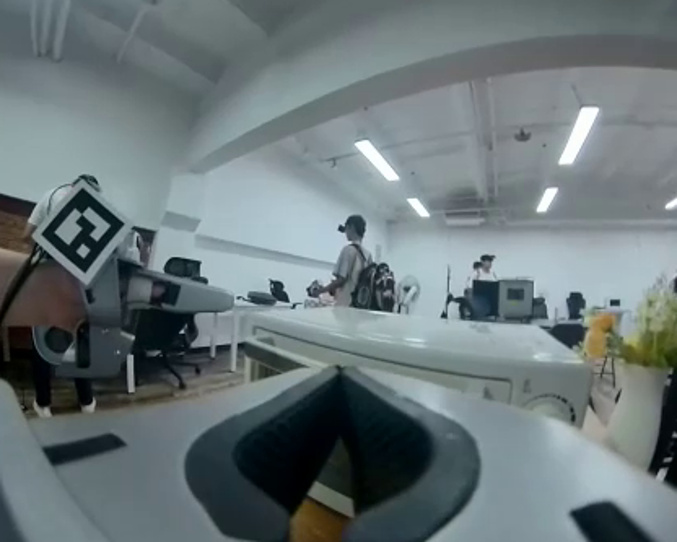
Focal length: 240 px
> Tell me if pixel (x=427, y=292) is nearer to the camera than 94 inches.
no
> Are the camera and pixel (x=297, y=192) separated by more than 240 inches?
no
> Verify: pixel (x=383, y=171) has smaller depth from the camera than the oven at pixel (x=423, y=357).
no
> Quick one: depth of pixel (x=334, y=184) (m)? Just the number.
4.426
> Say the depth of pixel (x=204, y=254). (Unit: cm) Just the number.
275.1
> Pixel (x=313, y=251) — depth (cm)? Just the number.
409.0
